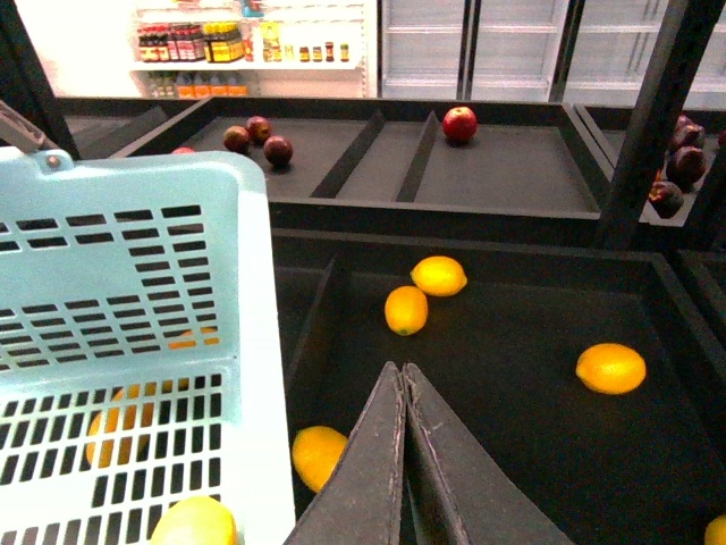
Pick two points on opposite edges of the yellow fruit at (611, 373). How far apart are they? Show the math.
Real size: about 6.6 cm
Edges: (611, 343), (611, 393)
Size in the image = 393 - 343 = 50 px
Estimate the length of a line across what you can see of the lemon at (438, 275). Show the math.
Real size: about 8.0 cm
Edges: (423, 260), (457, 293)
Size in the image = sqrt((457 - 423)^2 + (293 - 260)^2) = 47 px
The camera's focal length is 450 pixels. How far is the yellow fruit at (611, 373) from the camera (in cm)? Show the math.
Distance from the camera = focal length * real size / size in the image = 450 * 6.6 / 50 = 59.4 cm
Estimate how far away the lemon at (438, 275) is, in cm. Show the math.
Distance from the camera = focal length * real size / size in the image = 450 * 8.0 / 47 = 76.6 cm
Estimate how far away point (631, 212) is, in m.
0.722
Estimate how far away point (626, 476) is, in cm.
51.2
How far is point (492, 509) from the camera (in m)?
0.061
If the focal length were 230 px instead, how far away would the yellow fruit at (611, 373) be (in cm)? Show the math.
Distance from the camera = focal length * real size / size in the image = 230 * 6.6 / 50 = 30.4 cm
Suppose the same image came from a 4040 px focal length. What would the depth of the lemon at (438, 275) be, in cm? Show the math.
Distance from the camera = focal length * real size / size in the image = 4040 * 8.0 / 47 = 687.7 cm
